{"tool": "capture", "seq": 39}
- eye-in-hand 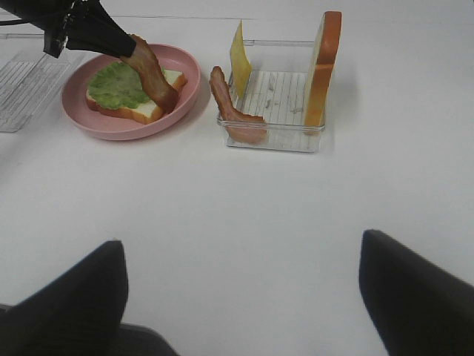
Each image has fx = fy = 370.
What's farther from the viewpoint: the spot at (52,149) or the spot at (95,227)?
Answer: The spot at (52,149)
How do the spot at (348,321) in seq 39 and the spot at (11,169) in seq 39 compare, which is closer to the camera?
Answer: The spot at (348,321) in seq 39
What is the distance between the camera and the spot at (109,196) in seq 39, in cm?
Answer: 45.0 centimetres
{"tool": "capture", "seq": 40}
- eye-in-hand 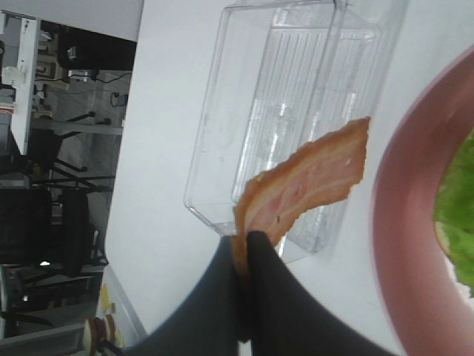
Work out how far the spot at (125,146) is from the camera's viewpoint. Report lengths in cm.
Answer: 64.4 centimetres
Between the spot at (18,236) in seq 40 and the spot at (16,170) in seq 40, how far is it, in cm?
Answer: 43.6 centimetres
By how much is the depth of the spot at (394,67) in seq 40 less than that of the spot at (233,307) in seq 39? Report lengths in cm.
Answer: 11.2 centimetres
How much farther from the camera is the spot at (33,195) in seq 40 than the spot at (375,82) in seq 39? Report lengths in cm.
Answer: 194.5 centimetres
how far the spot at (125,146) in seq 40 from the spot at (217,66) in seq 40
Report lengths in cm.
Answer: 36.1 centimetres
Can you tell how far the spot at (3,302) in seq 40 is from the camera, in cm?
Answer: 214.7 centimetres
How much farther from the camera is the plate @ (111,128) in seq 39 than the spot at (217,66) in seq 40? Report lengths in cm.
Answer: 18.9 centimetres
